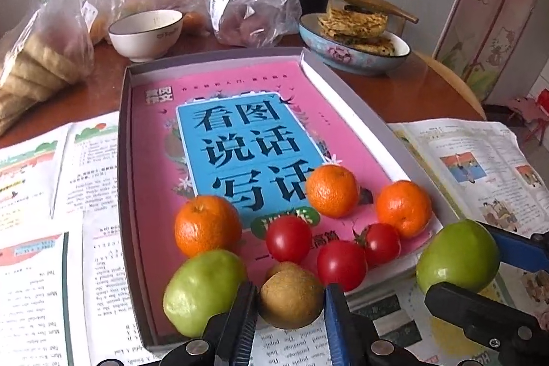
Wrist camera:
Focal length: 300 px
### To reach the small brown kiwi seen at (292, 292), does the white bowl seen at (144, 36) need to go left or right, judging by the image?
right

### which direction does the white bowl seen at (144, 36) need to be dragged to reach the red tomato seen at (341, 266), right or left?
right

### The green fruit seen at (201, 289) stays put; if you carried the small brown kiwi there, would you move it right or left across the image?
left

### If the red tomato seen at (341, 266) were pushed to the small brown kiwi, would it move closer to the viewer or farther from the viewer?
closer

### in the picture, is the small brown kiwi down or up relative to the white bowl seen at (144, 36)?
down

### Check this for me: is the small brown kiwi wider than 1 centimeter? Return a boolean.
true

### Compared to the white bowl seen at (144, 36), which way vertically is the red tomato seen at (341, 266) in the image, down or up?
down

